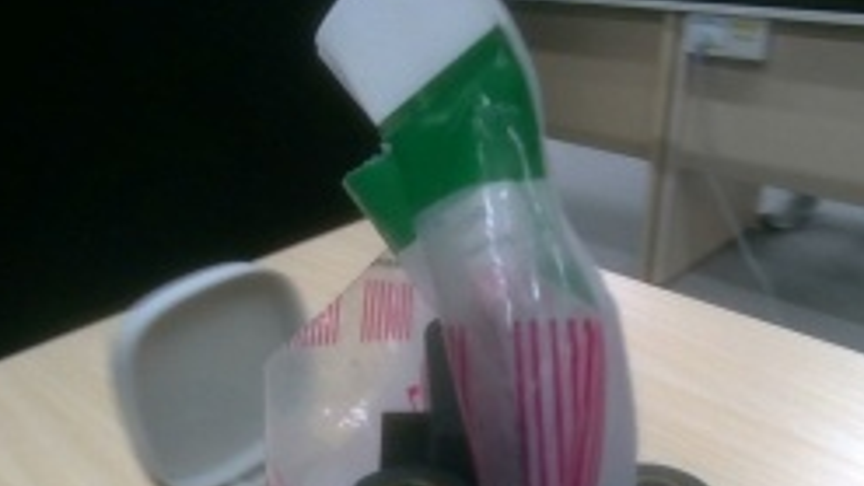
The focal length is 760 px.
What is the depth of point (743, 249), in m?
2.055
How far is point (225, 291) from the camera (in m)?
0.257
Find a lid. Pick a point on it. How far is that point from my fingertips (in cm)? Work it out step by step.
Where the fingertips would meet: pixel (475, 359), depth: about 11.2 cm
Lid: pixel (201, 330), depth: about 25.5 cm
Ahead = object depth - fingertip depth = 25.5 - 11.2 = 14.3 cm
Right of the fingertips: about -8.0 cm
Down from the fingertips: about -0.1 cm
Total distance = sqrt(ahead^2 + right^2 + down^2) = sqrt(14.3^2 + (-8.0)^2 + (-0.1)^2) = 16.4 cm
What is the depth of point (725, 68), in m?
1.590
